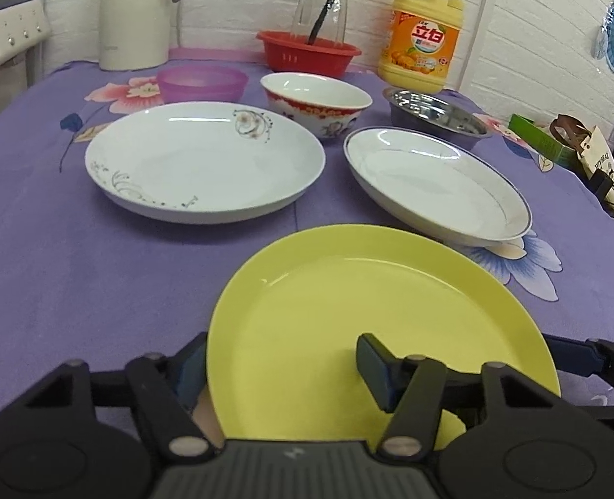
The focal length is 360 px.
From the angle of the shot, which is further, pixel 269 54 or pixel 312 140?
pixel 269 54

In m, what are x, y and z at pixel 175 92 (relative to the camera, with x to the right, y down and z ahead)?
(-0.129, -0.156, 0.320)

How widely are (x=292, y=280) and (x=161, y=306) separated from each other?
0.229 feet

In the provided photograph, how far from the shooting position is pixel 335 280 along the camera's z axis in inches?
7.75

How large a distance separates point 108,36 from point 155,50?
8.9cm

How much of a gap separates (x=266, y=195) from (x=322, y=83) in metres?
0.20

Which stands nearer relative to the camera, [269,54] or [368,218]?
[368,218]

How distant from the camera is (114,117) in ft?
1.12

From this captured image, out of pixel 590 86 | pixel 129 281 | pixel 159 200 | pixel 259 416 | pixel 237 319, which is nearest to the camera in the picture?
pixel 259 416

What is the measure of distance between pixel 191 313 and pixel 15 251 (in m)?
0.13

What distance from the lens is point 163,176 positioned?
0.26 metres

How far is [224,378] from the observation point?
0.437 feet

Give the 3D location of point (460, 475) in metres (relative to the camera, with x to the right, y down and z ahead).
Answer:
(0.026, 0.038, 0.049)

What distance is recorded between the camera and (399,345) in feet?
0.56

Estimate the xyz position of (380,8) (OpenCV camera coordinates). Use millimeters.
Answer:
(159, -513, 644)

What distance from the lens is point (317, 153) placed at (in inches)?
10.74

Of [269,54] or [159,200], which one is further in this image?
[269,54]

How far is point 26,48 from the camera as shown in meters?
0.42

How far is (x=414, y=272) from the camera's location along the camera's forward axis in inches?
8.41

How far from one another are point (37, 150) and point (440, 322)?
1.194 feet

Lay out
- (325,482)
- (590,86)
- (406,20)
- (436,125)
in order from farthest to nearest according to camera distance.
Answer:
(590,86), (406,20), (436,125), (325,482)

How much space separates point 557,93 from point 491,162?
2.507 ft

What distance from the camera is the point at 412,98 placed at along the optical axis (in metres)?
0.44
